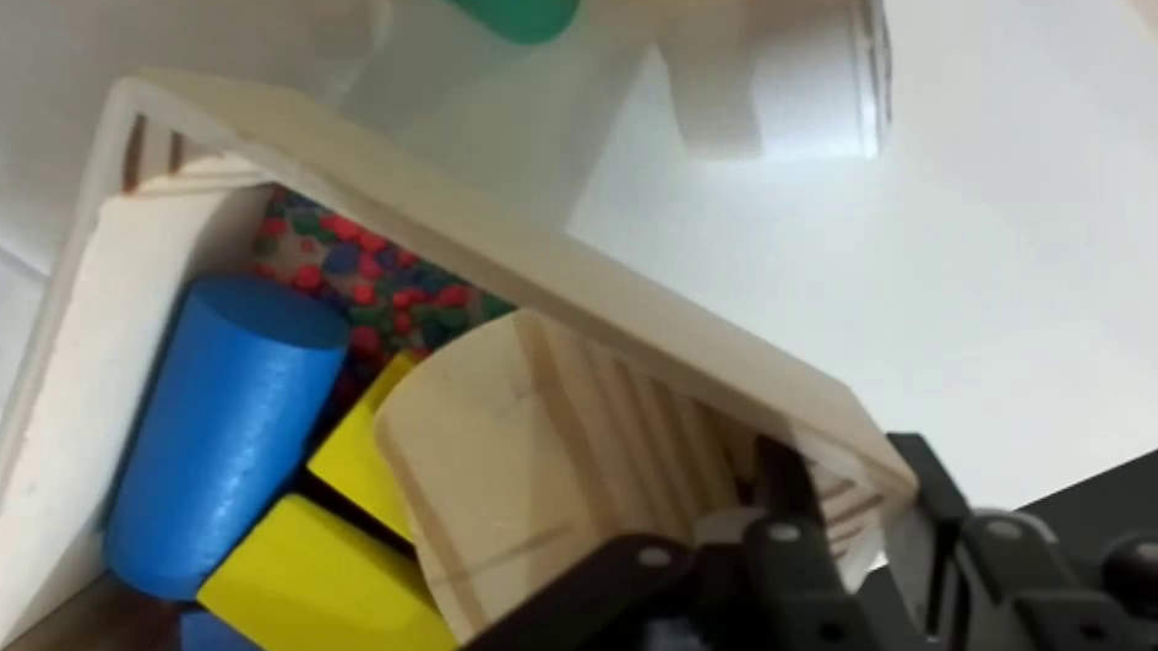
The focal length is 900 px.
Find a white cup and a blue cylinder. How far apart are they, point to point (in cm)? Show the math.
White cup: pixel (773, 44), depth: about 19.0 cm
Blue cylinder: pixel (256, 351), depth: about 17.0 cm
Difference across the image: about 12.0 cm
Depth difference = 19.0 - 17.0 = 2.0 cm
Distance = sqrt(difference across the image^2 + depth difference^2) = sqrt(12.0^2 + 2.0^2) = 12.2 cm
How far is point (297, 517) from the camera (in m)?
0.184
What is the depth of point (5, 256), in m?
0.243
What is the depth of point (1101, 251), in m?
0.242
